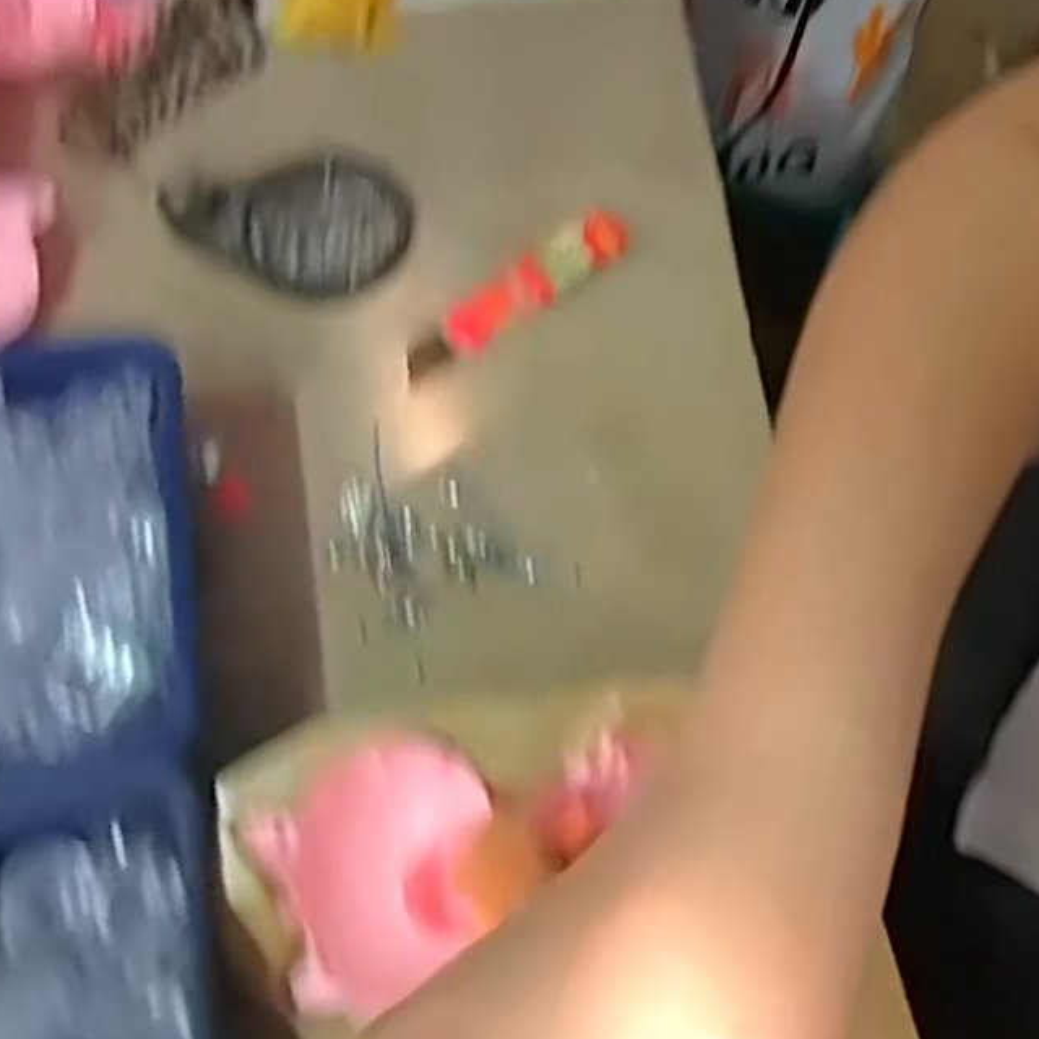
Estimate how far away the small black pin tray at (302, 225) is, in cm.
39.5
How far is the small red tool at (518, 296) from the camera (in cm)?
38.8
